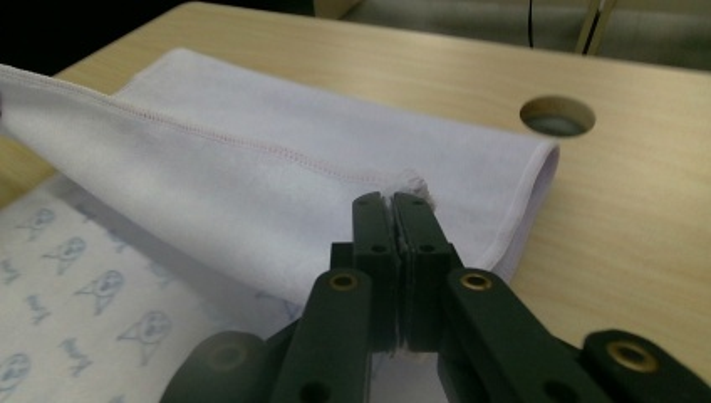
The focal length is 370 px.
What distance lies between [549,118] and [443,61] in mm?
111

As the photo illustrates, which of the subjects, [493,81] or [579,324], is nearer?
[579,324]

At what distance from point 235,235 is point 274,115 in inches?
5.69

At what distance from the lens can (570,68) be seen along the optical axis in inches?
11.60

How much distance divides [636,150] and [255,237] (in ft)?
0.786

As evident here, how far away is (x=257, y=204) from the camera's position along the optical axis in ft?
0.648

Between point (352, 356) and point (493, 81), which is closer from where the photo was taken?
point (352, 356)

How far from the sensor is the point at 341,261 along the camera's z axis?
0.086 metres

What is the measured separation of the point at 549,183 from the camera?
219mm

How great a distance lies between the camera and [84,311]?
0.719ft

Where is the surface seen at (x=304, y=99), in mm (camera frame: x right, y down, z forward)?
(-42, -85, 305)

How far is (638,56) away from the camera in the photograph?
131.1 centimetres

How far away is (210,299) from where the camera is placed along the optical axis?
8.28 inches

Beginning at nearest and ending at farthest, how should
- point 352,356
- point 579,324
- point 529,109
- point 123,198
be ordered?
point 352,356, point 579,324, point 123,198, point 529,109

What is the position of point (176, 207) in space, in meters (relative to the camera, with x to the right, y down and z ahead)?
(-0.099, 0.004, 0.201)

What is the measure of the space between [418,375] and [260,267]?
0.293ft

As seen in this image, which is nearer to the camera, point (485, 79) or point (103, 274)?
point (103, 274)

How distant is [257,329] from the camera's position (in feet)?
0.628

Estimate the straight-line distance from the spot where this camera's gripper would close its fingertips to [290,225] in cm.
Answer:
8.7

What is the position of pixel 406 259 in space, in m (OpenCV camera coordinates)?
(0.012, 0.013, 0.081)

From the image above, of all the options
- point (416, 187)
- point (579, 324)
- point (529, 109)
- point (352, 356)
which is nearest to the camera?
point (352, 356)

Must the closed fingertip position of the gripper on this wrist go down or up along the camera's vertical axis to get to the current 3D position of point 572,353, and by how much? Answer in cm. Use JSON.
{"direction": "down", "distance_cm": 1.9}

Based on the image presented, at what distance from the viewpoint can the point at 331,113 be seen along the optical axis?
288 mm

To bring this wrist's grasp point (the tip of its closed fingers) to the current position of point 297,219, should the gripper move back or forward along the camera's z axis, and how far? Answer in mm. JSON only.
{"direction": "forward", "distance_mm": 79}

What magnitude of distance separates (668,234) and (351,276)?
204 mm

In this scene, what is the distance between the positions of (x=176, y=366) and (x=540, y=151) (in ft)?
0.775

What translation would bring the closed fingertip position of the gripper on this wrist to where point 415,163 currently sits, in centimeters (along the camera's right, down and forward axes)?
(3.1, -3.1, 12.7)
